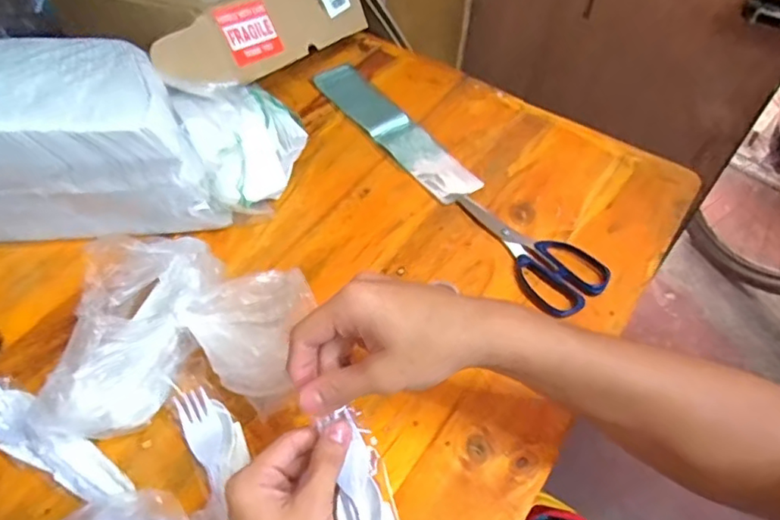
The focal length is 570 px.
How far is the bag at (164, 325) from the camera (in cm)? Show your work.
Edge pixels: (42, 387), (291, 387)
True span ≈ 19.7 cm
Span in pixels = 291 − 42 = 249 px
Depth = focal length × true span / span in pixels = 570 × 19.7 / 249 = 45.1 cm
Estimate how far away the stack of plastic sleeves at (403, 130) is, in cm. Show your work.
Edge pixels: (327, 71), (465, 195)
True span ≈ 21.1 cm
Span in pixels = √((465 − 327)² + (195 − 71)²) = 186 px
Depth = focal length × true span / span in pixels = 570 × 21.1 / 186 = 64.7 cm
